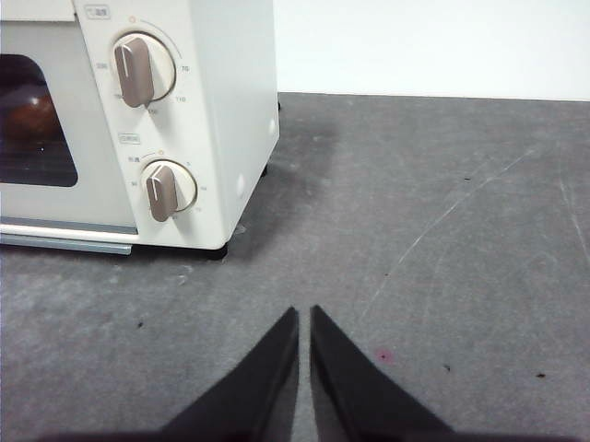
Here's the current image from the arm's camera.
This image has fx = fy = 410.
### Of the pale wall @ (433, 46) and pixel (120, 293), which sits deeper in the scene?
The pale wall @ (433, 46) sits farther back.

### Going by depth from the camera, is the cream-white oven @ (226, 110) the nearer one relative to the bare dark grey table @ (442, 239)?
yes

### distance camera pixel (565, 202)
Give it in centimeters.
Approximately 39.8 centimeters.

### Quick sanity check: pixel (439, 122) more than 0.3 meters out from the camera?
yes

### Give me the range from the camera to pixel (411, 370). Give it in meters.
Close to 0.242 meters.

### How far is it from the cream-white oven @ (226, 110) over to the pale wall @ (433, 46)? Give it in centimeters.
About 46.9 centimeters apart.

